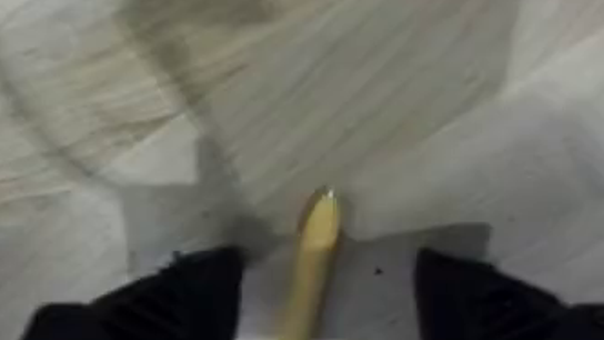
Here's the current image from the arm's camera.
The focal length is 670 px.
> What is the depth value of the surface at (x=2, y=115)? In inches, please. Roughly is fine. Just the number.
7
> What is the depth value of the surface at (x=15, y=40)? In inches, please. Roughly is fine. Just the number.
7
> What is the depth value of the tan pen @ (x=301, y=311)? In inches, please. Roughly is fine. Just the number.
8
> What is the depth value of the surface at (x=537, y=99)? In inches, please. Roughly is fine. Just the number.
7
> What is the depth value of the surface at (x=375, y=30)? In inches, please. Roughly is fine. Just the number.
7
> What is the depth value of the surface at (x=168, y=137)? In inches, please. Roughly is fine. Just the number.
7
